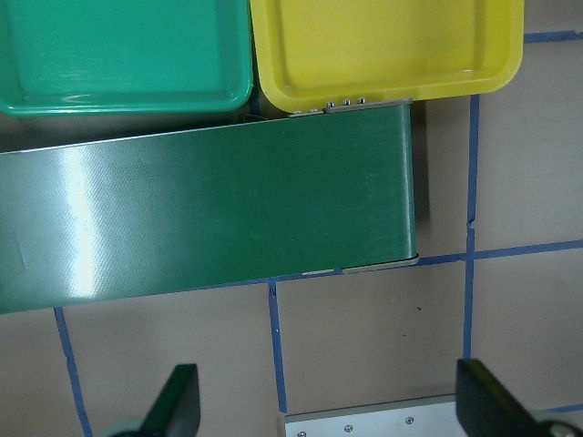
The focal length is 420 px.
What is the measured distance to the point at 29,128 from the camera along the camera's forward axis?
16.93 inches

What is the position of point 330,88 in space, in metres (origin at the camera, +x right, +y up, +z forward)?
(0.034, 0.131, 0.435)

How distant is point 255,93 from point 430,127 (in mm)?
192

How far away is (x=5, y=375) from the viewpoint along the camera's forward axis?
1.622 feet

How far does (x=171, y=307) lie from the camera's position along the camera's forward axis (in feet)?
1.603

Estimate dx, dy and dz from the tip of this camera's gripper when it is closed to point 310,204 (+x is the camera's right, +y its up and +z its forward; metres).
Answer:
(0.002, 0.071, 0.241)

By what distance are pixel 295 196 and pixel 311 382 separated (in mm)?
265

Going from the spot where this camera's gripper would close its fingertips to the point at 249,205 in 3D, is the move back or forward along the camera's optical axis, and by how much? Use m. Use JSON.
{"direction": "forward", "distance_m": 0.237}

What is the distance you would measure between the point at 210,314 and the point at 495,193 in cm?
35.9

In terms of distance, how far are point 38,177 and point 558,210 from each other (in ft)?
1.823

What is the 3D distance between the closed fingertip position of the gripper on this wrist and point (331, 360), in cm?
38.4

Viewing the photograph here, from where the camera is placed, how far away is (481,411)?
126mm

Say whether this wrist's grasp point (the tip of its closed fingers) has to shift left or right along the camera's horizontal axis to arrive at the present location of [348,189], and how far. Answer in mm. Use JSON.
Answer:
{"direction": "right", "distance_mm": 38}

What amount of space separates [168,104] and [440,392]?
48.2cm

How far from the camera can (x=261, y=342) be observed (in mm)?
509

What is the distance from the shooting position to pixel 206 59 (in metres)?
0.423

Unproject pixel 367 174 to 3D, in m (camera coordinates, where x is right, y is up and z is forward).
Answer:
(0.067, 0.039, 0.398)

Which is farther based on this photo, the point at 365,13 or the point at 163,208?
the point at 365,13

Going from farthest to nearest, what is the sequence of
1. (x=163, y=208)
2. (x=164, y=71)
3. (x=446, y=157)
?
1. (x=446, y=157)
2. (x=164, y=71)
3. (x=163, y=208)

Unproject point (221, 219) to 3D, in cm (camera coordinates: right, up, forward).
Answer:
(-7.1, -0.4, 39.8)

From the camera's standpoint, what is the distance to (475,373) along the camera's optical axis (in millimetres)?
132

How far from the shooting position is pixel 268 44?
0.400 metres

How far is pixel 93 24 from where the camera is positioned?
1.338 ft

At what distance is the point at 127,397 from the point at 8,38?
1.363ft

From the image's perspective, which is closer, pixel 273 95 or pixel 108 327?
pixel 273 95

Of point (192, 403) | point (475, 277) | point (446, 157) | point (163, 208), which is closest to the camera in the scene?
point (192, 403)

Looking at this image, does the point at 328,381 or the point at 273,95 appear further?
the point at 328,381
